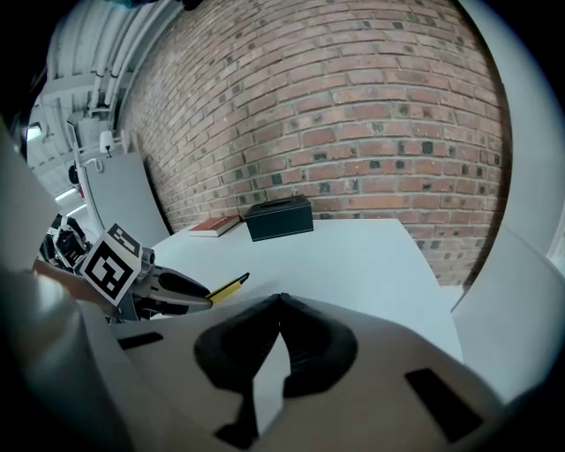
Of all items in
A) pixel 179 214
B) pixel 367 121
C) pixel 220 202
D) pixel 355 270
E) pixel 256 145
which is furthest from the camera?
pixel 179 214

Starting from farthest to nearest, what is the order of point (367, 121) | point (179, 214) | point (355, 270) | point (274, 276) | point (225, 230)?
point (179, 214), point (225, 230), point (367, 121), point (274, 276), point (355, 270)

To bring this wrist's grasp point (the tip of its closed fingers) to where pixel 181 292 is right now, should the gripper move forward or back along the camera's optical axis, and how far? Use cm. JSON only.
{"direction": "forward", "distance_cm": 5.1}

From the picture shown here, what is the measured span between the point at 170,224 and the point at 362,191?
149.1cm

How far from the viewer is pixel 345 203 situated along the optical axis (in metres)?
0.43

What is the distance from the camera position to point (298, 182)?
46.7 centimetres

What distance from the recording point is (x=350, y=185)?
402 mm

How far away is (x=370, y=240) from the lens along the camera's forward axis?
29.9 cm

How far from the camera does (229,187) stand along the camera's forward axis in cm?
59.6

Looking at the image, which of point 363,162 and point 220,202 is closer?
point 363,162

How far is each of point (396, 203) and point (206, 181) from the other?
2.792ft

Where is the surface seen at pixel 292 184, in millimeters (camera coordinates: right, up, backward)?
(37, 157, -479)

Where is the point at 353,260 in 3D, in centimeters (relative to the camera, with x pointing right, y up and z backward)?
(14.8, -7.2, -25.4)

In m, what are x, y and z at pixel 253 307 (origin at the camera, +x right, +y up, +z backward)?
(-0.020, -0.056, -0.083)

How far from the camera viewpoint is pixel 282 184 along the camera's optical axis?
19.44 inches

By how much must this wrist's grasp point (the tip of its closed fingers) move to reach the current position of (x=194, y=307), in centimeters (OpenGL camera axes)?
(-12.4, -6.8, -5.3)

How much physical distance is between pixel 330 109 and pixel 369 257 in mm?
430

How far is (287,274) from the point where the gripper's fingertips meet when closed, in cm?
16.7

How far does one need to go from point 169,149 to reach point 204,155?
1.286 feet

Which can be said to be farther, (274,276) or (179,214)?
(179,214)

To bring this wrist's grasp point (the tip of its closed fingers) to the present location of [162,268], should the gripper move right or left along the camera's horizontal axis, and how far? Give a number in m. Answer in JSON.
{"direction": "left", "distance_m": 0.207}

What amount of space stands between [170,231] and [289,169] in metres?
1.32

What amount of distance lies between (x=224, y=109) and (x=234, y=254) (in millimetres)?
581

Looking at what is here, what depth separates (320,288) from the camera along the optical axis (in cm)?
21.5

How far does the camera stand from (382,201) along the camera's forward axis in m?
0.38

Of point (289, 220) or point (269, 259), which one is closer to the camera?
point (269, 259)

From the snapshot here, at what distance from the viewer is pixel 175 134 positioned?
0.57 meters
